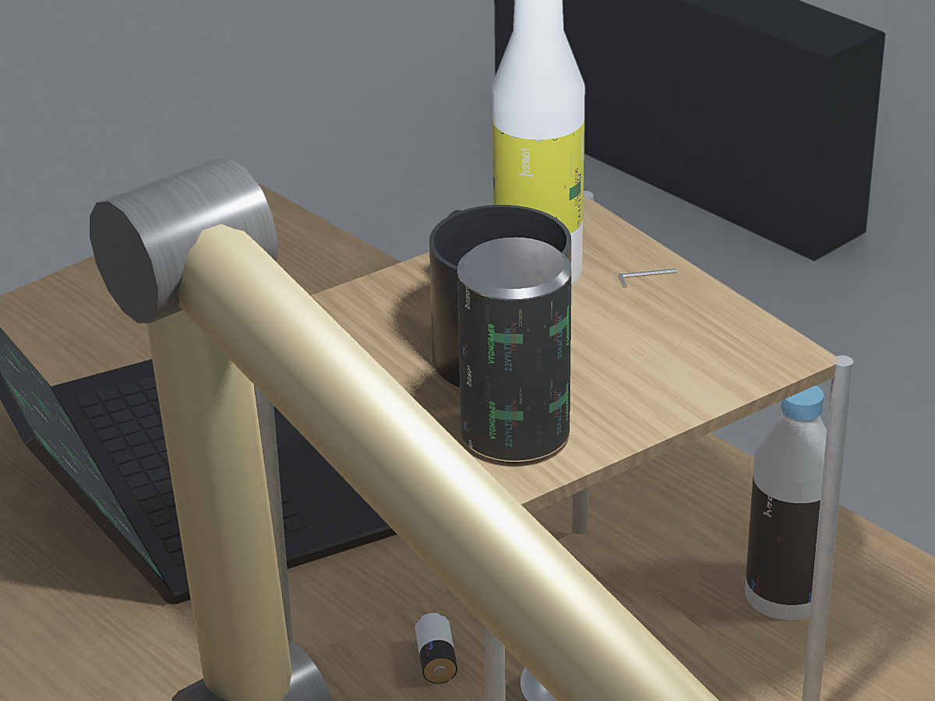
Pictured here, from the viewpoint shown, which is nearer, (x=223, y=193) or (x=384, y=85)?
(x=223, y=193)

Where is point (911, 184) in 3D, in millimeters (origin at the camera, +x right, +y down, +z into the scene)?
(843, -315, 4040)

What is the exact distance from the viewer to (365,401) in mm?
1025

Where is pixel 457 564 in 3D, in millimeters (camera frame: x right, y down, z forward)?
(-5, 99, 984)

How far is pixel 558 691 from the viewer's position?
3.134ft

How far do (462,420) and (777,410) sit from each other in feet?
7.247

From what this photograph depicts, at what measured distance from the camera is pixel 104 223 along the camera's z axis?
1102 millimetres

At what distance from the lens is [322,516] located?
172.5 cm

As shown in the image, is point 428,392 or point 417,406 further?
point 428,392

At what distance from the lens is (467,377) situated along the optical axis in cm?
124.8

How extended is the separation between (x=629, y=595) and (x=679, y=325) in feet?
1.056

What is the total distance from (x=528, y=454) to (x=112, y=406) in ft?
2.271

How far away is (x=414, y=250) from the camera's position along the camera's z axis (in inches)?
152.31

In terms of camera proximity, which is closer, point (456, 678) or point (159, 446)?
point (456, 678)

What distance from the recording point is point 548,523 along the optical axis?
5.681 ft

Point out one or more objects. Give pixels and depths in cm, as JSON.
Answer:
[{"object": "battery", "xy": [435, 648], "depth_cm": 155.2}, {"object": "can", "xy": [514, 349], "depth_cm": 121.8}]

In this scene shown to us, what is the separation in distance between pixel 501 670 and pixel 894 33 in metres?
3.552

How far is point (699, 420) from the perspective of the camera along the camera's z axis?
130.0 cm
